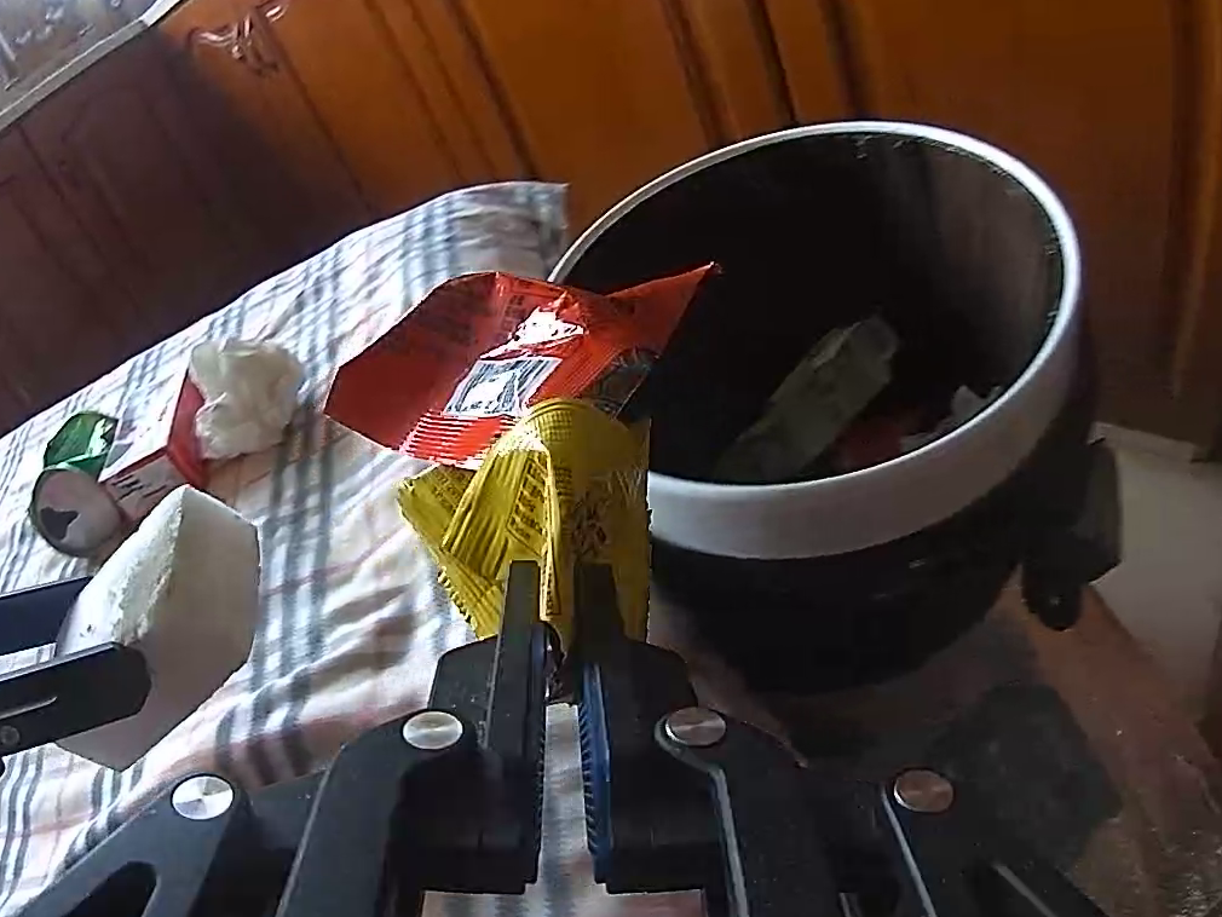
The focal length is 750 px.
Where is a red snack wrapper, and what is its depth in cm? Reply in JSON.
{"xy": [511, 363], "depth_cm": 15.1}
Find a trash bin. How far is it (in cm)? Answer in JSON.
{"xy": [885, 479], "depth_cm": 17.1}
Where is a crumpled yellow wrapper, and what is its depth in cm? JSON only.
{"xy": [547, 515], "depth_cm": 11.5}
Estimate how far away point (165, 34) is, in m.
1.280
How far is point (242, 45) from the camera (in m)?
1.131
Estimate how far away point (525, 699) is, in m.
0.085
